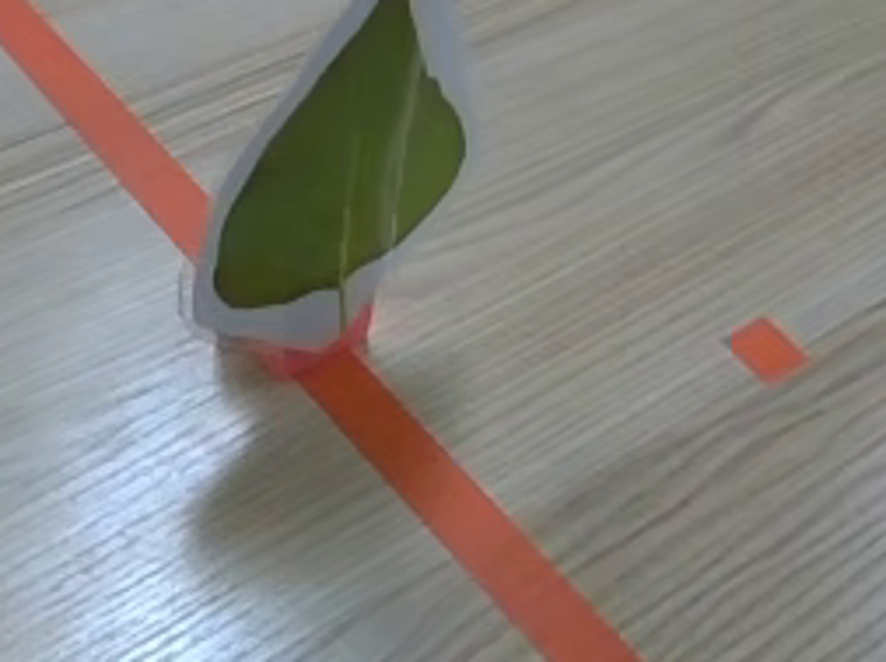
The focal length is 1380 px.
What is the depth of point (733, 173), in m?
0.454
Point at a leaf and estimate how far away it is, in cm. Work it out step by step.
Location: (372, 145)
Edge pixels: (252, 309), (451, 29)
Span in pixels = sqrt((451 - 252)^2 + (309 - 29)^2) = 344 px
Actual span: about 8.4 cm
Distance = focal length * actual span / span in pixels = 1380 * 8.4 / 344 = 33.7 cm
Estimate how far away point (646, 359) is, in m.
0.401
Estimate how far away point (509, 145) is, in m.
0.454
